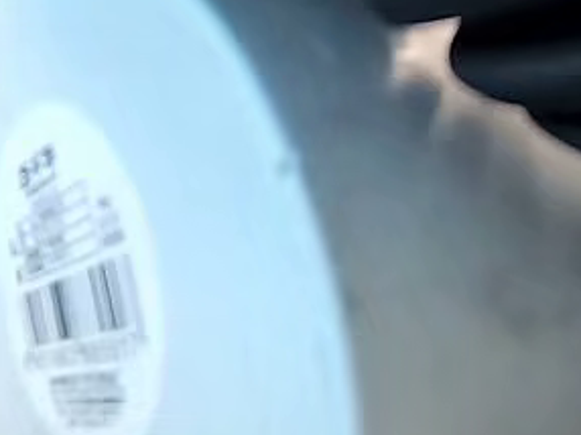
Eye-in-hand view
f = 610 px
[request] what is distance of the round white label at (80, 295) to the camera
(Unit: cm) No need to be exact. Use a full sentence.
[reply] Seen from the camera, the round white label at (80, 295) lies at a depth of 7 cm.
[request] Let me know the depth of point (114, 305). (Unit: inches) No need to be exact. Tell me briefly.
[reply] Point (114, 305) has a depth from the camera of 3 in.
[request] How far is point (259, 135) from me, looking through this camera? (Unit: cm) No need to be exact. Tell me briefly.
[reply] Measured from the camera, point (259, 135) is 5 cm away.
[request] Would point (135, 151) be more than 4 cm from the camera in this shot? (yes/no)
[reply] Yes.
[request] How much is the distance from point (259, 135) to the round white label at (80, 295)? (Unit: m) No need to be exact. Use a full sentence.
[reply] The estimated distance from the round white label at (80, 295) to point (259, 135) is 0.03 m.
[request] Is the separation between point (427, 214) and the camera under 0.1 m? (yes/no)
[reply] Yes.
